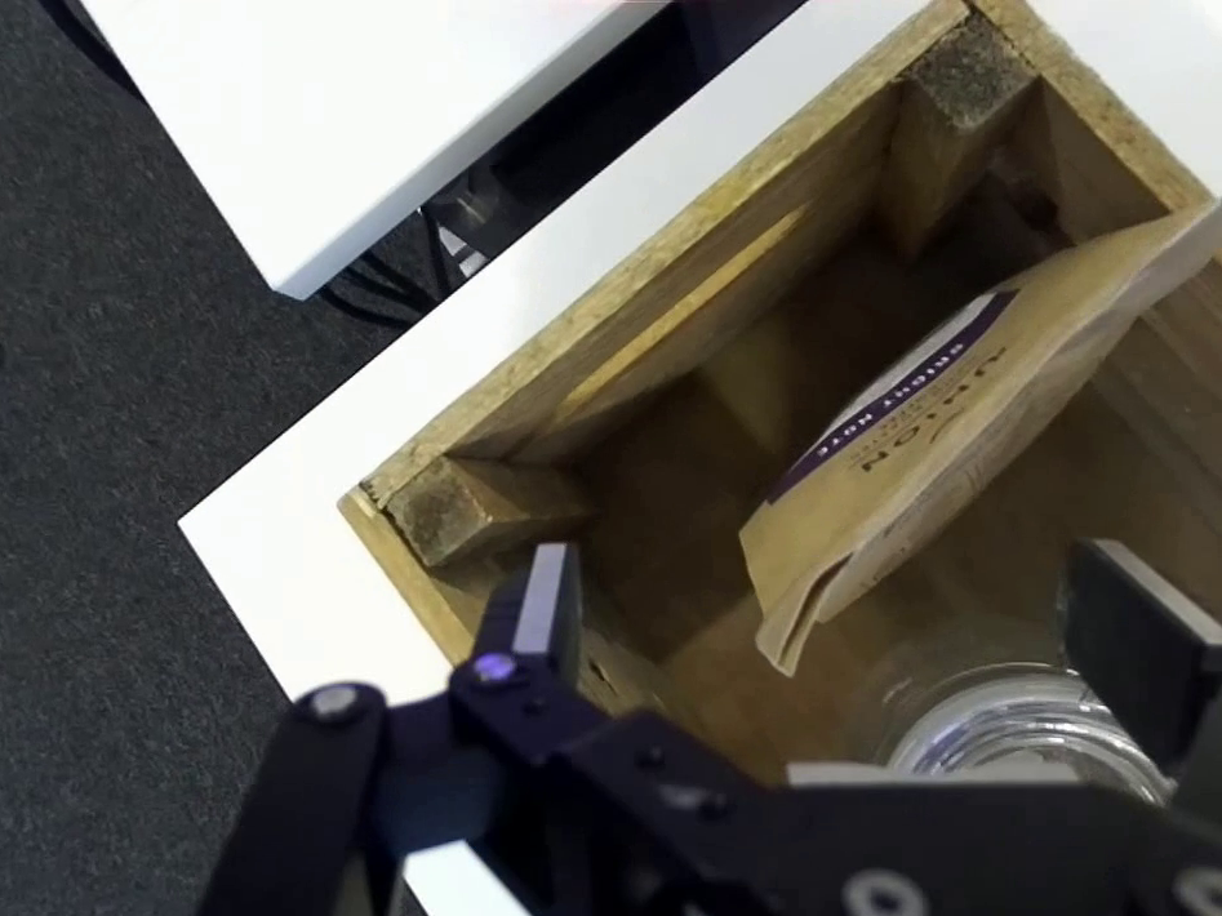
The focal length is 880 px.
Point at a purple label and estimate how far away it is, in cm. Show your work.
Position in the image: (880, 410)
Edge pixels: (768, 500), (1016, 294)
Size in the image = √((1016 − 768)² + (500 − 294)²) = 322 px
Real size ≈ 9.3 cm
Distance = focal length × real size / size in the image = 880 × 9.3 / 322 = 25.4 cm
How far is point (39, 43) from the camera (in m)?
1.352
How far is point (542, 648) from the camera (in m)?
0.121
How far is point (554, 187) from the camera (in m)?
0.740
